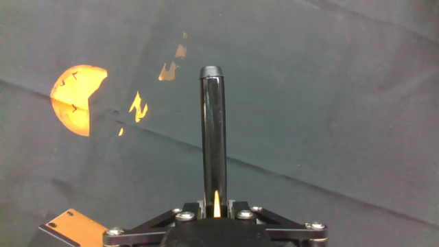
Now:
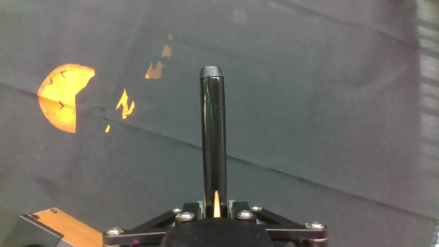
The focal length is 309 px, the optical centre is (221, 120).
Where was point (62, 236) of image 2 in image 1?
[77, 245]
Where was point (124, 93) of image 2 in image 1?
[137, 96]
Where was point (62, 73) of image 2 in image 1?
[74, 75]
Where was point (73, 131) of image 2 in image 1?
[87, 134]
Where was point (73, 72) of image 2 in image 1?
[85, 73]
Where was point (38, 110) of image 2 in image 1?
[52, 112]
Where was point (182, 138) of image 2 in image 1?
[195, 142]
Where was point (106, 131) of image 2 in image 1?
[120, 134]
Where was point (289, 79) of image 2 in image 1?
[308, 82]
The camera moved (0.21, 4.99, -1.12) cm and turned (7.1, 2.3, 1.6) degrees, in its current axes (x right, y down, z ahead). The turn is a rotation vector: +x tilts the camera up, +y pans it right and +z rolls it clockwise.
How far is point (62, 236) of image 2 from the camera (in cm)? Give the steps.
In image 1: (77, 245)
Lens distortion: small
With the camera's turn undone = (77, 245) rotated by (-7.1, -2.3, -1.6) degrees = (56, 300)
Disparity in y = 300 - 236 = 64 px
Pixels from centre = 300 - 120 = 180 px
Depth = (focal length * move down - pixels from centre * move ahead) / disparity = (309 * 4.99 - 180 * (-1.12)) / 64 = (1541.91 - (-201.6)) / 64 = 1743.51 / 64 = 27.2 cm
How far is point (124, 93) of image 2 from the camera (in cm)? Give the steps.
In image 1: (137, 96)
Lens distortion: small
With the camera's turn undone = (137, 96) rotated by (-7.1, -2.3, -1.6) degrees = (124, 137)
Disparity in y = 137 - 93 = 44 px
Pixels from centre = 137 - 120 = 17 px
Depth = (focal length * move down - pixels from centre * move ahead) / disparity = (309 * 4.99 - 17 * (-1.12)) / 44 = (1541.91 - (-19.04)) / 44 = 1560.95 / 44 = 35.5 cm
